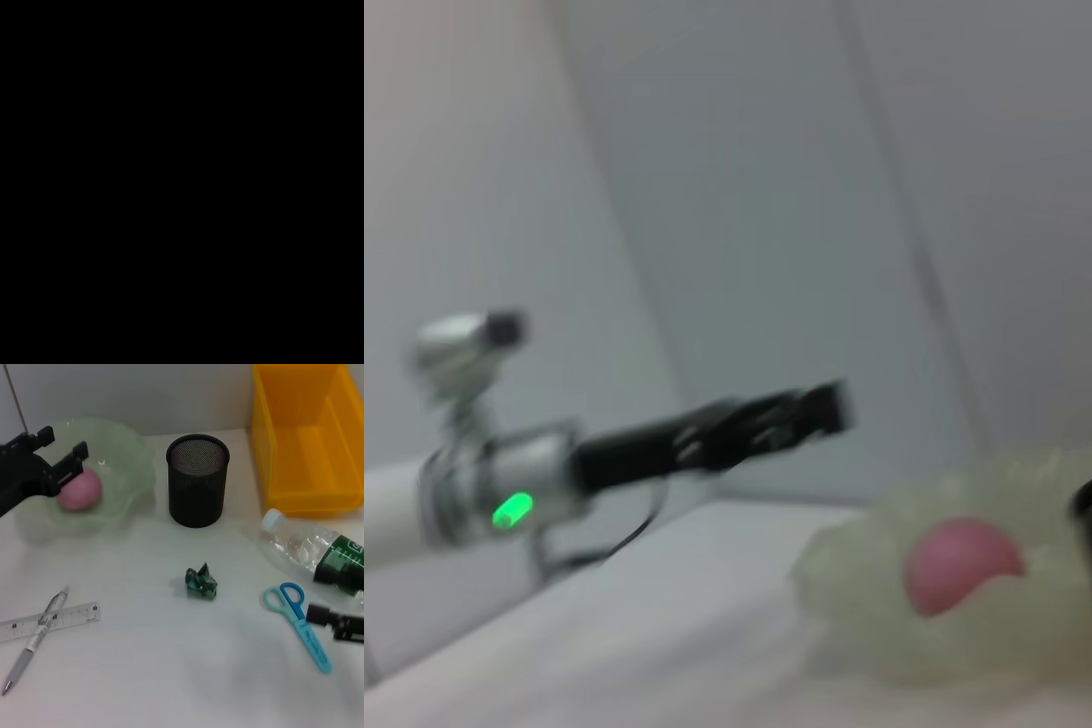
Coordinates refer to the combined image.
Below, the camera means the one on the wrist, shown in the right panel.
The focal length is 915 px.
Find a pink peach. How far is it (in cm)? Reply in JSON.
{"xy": [960, 566], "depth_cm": 53.8}
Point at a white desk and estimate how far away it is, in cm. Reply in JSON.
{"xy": [627, 639], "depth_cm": 70.7}
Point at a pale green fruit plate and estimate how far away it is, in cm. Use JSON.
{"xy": [870, 599], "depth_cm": 53.8}
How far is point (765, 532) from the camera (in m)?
0.82
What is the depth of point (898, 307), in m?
0.69
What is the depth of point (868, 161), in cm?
66.4
